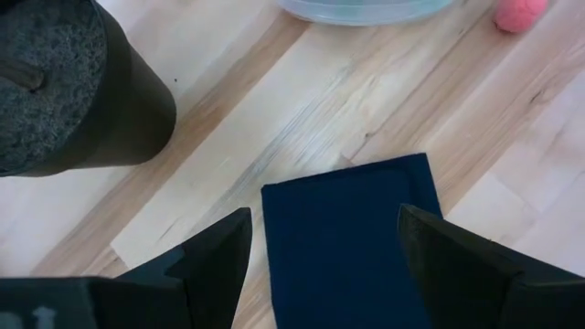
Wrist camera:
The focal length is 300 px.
Query: How much must you move, and which ways, to put your fingers on the dark pot located at (82, 91)?
Result: 135 mm to the left, then 38 mm up, then 80 mm forward
Query: How far past the fingertips, in the pointing direction, is the dark flat rectangle located at (352, 247)?
Result: 79 mm
Query: Is moving up or moving down in the wrist cam view what aims the gripper at the dark flat rectangle located at (352, 247)?
Result: Down
Query: what sideways move puts the gripper in line with the dark flat rectangle located at (352, 247)?
Result: 29 mm to the right
